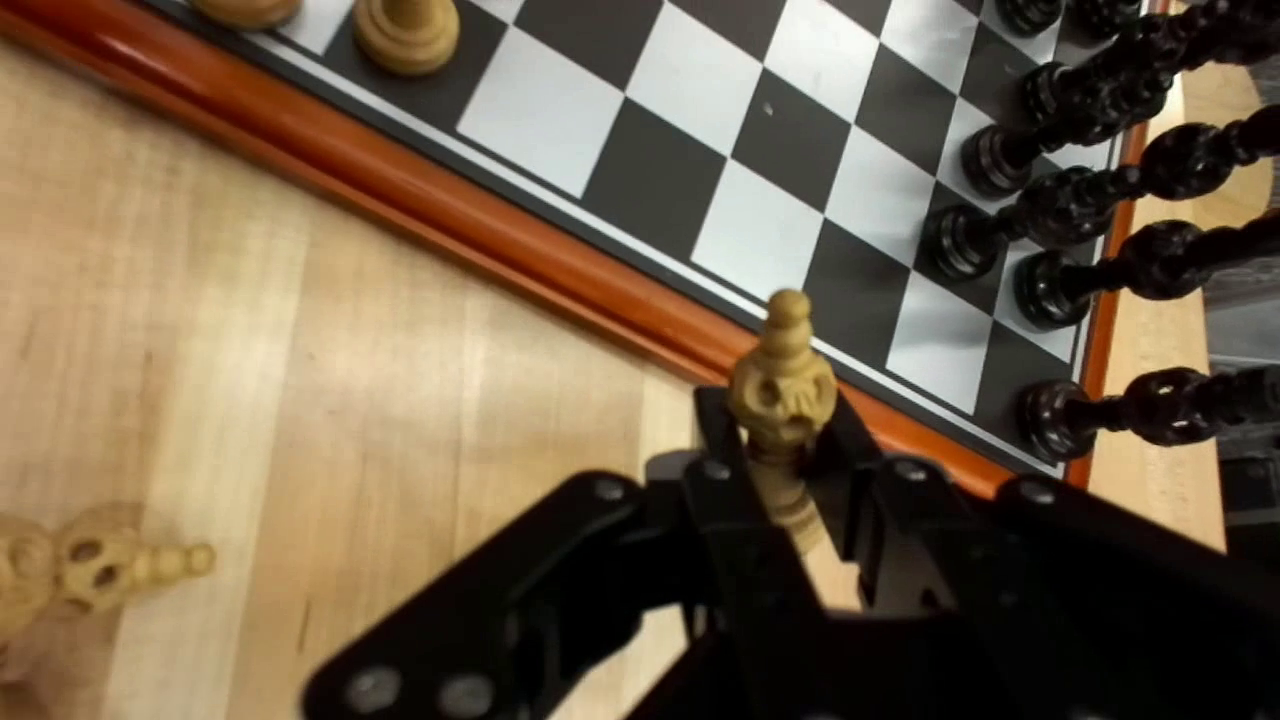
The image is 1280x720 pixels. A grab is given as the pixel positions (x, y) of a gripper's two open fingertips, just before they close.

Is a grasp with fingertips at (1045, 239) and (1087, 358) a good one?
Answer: No

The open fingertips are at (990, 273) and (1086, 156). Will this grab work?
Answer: Yes

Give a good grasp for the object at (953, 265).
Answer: [[1014, 156], [1055, 273]]

